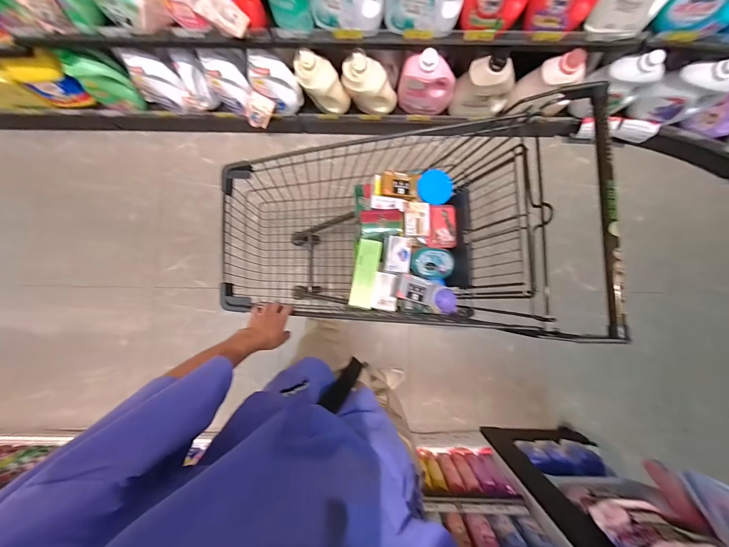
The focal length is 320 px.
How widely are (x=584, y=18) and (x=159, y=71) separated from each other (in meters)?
1.48

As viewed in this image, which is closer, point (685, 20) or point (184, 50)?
point (685, 20)

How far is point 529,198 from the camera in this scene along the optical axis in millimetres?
668

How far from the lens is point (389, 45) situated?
113.5 cm

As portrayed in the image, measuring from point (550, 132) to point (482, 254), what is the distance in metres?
1.11

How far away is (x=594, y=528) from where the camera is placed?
0.78m

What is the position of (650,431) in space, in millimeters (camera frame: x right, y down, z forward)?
(1176, 653, 1326)

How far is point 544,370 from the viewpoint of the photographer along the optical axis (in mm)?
1466

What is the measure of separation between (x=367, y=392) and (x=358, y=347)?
0.86 meters

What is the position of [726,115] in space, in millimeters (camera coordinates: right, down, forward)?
(1403, -613, 1248)

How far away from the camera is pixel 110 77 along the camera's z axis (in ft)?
4.20

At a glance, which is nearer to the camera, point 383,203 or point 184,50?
point 383,203

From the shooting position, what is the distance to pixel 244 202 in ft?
3.00

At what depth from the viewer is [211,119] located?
1.45 meters

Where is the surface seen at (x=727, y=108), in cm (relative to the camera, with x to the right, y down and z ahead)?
(138.1, -62.6, 122.4)

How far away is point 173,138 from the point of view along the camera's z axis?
1555mm

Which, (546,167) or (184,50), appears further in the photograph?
(546,167)

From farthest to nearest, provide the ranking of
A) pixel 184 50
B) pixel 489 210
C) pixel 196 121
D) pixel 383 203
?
pixel 196 121
pixel 184 50
pixel 383 203
pixel 489 210

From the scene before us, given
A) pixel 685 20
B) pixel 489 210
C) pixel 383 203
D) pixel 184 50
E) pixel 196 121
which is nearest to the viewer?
pixel 489 210

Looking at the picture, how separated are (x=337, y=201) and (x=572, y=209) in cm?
110.6

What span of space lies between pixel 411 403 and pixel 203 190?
1.40 meters

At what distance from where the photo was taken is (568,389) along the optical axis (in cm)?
142.1

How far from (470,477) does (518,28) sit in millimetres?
1495
